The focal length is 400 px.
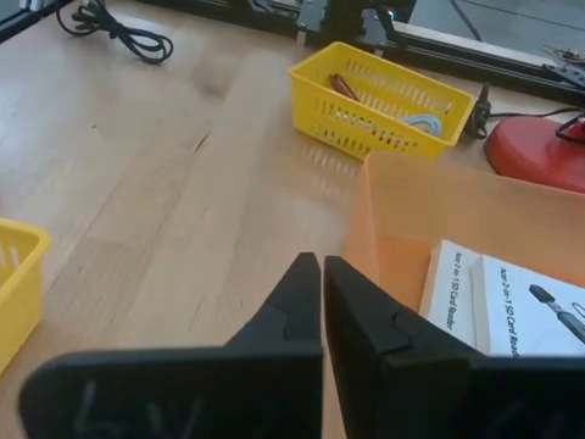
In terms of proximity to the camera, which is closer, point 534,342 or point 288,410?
point 288,410

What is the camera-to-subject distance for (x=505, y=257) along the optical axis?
1.002 feet

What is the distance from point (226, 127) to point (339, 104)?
0.11 m

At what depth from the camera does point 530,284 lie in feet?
0.81

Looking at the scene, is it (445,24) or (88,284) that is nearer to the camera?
(88,284)

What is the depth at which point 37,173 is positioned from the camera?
278 millimetres

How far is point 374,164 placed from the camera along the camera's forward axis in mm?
263

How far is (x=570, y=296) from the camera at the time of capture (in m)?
0.25

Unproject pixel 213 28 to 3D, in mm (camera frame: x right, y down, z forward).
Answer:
(-104, -252, 523)

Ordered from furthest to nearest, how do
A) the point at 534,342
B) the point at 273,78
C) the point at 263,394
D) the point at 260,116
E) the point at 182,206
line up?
1. the point at 273,78
2. the point at 260,116
3. the point at 182,206
4. the point at 534,342
5. the point at 263,394

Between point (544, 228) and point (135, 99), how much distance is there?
0.36 m

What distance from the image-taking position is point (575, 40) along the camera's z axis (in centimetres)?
357.5

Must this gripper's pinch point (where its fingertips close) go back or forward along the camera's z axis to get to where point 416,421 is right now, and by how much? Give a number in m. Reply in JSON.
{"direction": "back", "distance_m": 0.058}

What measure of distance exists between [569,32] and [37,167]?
15.796 ft

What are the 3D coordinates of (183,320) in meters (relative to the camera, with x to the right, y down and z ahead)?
(-0.061, 0.056, 0.222)

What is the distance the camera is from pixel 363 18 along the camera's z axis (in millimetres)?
557

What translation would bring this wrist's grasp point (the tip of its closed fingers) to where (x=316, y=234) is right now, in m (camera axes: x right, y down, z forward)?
(0.007, -0.007, 0.183)

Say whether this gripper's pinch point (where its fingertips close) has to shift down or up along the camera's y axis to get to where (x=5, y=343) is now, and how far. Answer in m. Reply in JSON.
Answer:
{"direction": "down", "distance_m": 0.036}

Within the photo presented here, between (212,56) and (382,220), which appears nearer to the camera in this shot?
(382,220)

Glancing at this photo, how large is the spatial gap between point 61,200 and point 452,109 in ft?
1.14

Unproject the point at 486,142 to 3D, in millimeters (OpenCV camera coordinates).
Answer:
(211, -84, 431)

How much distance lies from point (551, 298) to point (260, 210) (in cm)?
19.9

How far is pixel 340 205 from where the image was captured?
0.32 meters

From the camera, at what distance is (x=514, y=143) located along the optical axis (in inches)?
15.72

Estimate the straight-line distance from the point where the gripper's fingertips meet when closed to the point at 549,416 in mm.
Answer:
73

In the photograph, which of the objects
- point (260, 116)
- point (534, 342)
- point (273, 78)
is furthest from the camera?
point (273, 78)

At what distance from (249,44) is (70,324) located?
418 millimetres
